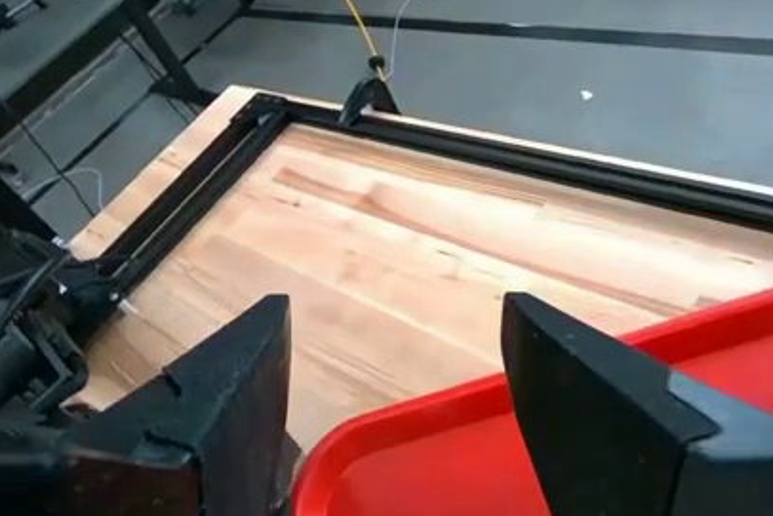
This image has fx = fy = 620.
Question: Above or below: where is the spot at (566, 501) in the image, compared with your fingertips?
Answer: Below

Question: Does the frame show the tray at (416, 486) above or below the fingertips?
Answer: Below

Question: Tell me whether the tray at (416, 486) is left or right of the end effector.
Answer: Right

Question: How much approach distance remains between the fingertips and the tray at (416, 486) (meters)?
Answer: 0.241 m

